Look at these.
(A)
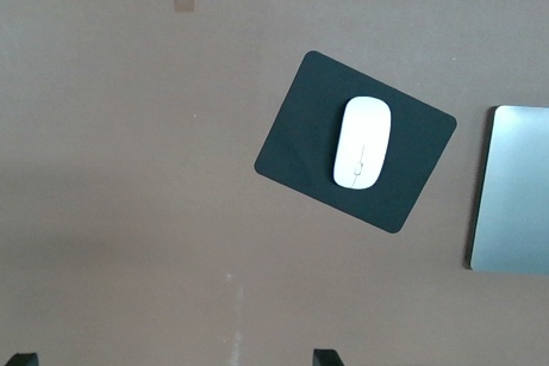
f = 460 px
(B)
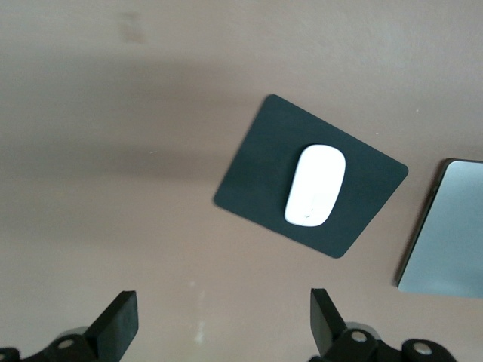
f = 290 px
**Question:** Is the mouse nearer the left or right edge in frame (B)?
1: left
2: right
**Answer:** 2

